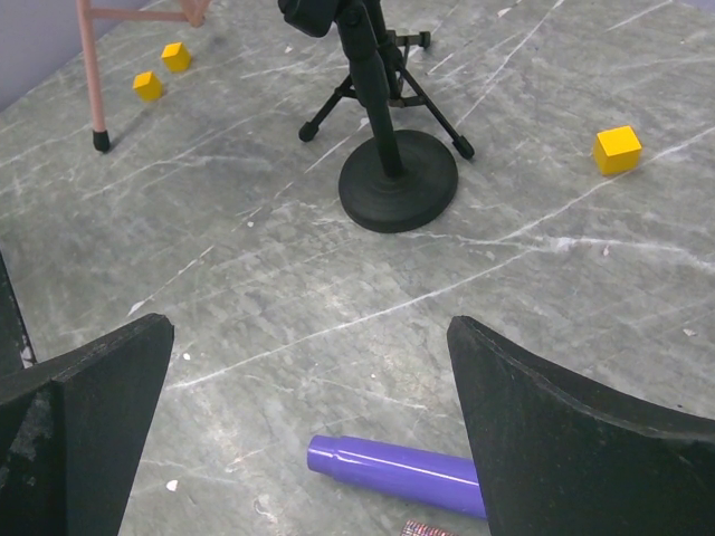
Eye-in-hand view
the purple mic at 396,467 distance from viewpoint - 31.7 cm
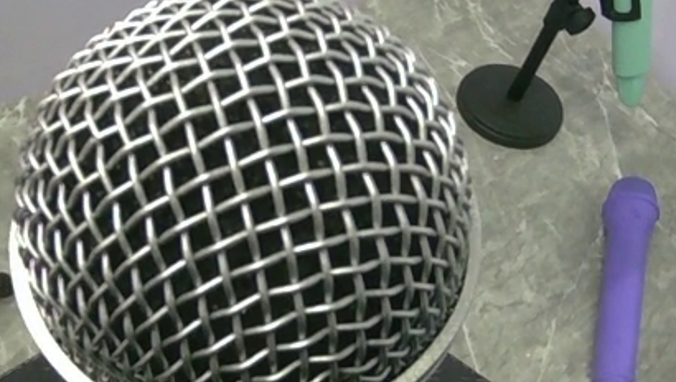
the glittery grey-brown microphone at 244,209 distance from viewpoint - 6.9 cm
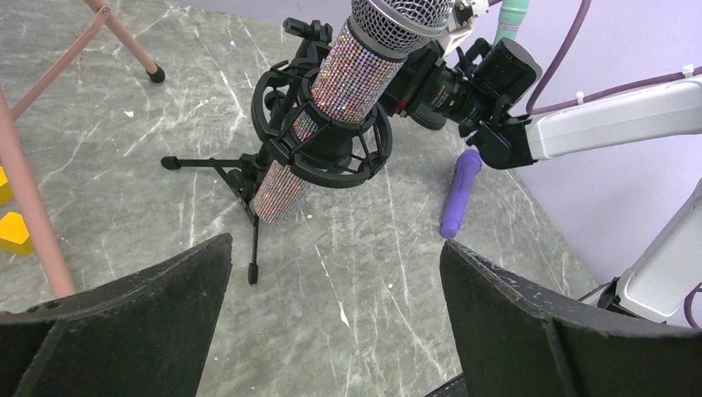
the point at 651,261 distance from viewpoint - 42.9 cm
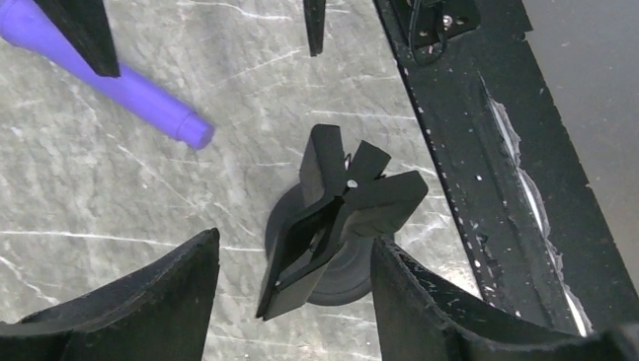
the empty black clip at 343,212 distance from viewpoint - 14.5 cm
